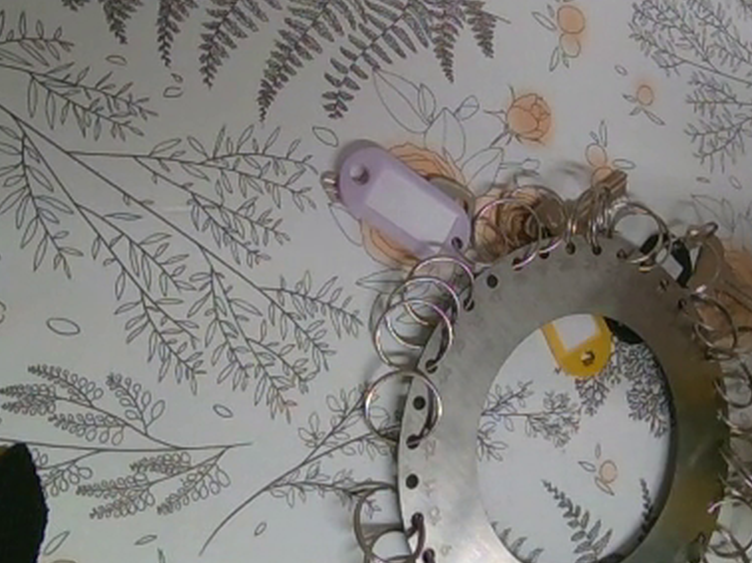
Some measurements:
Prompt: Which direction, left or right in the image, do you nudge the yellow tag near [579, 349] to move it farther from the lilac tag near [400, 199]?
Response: right

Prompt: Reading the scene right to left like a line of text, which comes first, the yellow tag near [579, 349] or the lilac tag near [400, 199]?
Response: the yellow tag

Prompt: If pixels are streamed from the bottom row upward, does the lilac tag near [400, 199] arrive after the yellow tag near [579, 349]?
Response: yes

